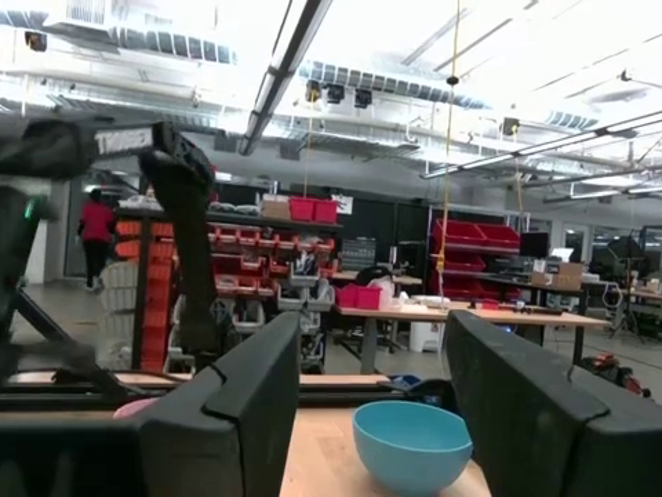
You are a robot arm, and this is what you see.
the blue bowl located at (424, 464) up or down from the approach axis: down
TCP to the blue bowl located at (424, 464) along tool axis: 27.2 centimeters
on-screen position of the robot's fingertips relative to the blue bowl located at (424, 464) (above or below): above
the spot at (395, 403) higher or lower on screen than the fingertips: lower
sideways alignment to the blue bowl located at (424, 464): right by 9.2 centimeters
